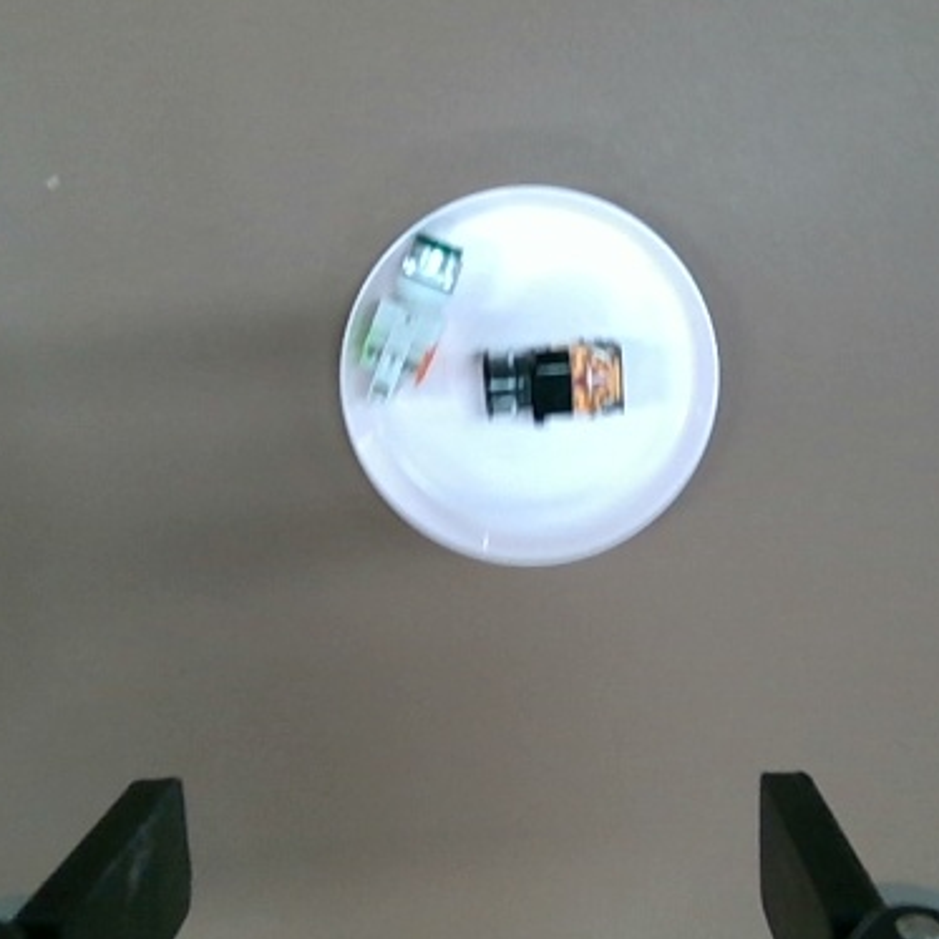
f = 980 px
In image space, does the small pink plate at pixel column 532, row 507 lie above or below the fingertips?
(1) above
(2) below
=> (1)
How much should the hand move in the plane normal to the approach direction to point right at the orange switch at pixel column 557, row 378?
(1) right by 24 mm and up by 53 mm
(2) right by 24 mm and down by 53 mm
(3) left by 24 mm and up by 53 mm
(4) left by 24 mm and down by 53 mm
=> (1)
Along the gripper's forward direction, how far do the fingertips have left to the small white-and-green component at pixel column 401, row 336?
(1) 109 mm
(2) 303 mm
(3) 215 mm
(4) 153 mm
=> (2)
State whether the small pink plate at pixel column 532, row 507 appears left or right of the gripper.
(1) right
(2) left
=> (1)
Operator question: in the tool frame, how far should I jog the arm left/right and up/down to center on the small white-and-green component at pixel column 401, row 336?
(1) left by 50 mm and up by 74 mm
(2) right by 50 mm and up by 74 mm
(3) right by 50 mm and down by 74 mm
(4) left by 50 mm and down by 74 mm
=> (1)
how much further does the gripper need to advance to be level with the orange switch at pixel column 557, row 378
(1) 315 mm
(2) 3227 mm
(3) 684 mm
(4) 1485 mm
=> (1)
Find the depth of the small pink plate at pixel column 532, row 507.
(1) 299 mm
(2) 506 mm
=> (2)
